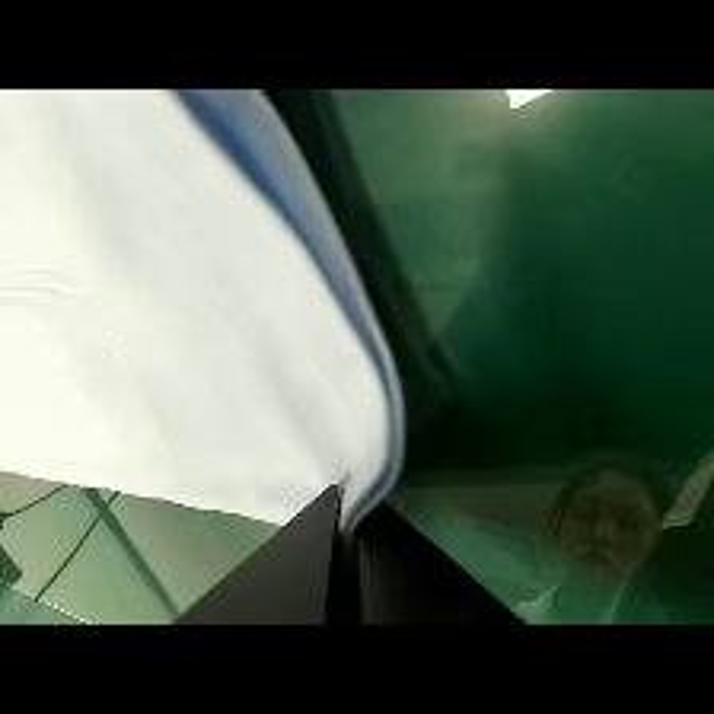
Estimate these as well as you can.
Input: More than 7.5 centimetres between the camera and pixel x=323, y=549?
Output: Yes
Input: Pick the farther one: pixel x=262, y=578 or pixel x=384, y=521.
Output: Pixel x=384, y=521
Input: I want to know how far pixel x=323, y=549 is from pixel x=313, y=568.
Output: 0.8 centimetres
Input: Estimate depth: pixel x=329, y=527.
Output: 13.9 centimetres
Input: Tell me how far into the scene pixel x=313, y=568 sits, measured from the camera.
Output: 12.1 centimetres
Input: What distance is pixel x=390, y=527 from the camera at?
Output: 14.0 centimetres
